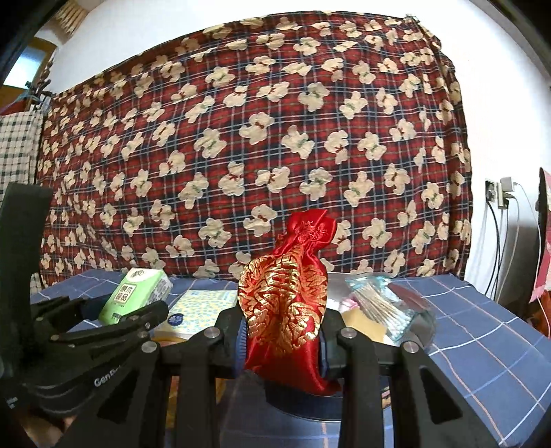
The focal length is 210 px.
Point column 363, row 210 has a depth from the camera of 471 mm.
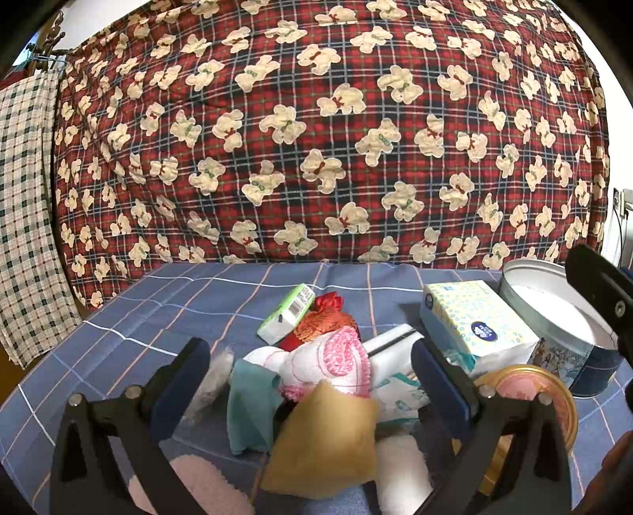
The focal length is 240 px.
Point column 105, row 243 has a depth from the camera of 503 mm.
